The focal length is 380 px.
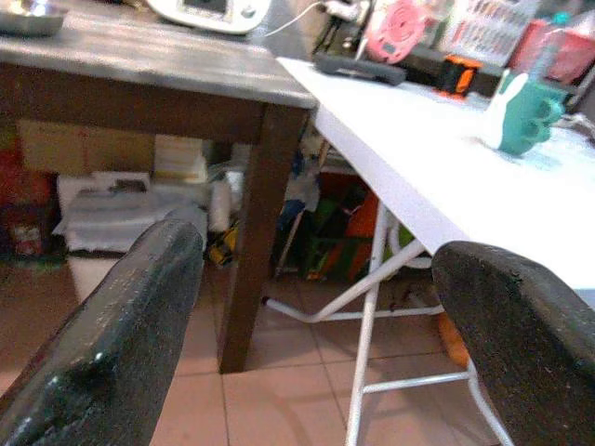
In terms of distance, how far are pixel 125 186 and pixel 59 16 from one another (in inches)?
22.33

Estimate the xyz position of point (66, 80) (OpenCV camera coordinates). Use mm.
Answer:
(-293, -180, 469)

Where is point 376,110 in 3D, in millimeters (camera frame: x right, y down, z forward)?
(117, -180, 597)

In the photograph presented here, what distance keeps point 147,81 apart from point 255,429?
0.76 meters

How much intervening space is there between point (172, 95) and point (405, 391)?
3.057ft

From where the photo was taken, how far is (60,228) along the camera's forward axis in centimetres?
87.5

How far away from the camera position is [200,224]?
1.01 m

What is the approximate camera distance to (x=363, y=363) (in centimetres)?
79.2

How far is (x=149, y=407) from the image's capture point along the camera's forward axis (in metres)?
0.07

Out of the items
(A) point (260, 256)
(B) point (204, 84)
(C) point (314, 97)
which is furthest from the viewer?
(A) point (260, 256)

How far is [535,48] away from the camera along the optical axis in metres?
0.96

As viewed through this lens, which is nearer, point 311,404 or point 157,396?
point 157,396

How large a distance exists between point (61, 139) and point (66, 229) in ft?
0.79

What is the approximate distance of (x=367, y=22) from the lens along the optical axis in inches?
33.60

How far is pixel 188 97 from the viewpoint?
52.3 centimetres

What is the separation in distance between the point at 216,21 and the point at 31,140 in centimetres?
54.3

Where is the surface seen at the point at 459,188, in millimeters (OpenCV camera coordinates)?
(160, -36, 384)

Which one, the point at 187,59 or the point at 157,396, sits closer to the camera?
the point at 157,396

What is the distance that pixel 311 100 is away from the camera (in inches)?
22.05

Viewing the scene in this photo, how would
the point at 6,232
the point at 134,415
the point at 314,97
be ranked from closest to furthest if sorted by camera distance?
1. the point at 134,415
2. the point at 314,97
3. the point at 6,232

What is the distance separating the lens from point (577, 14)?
1010 millimetres

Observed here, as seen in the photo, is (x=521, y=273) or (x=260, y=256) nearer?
(x=521, y=273)

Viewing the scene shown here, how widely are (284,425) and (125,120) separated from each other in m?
0.74
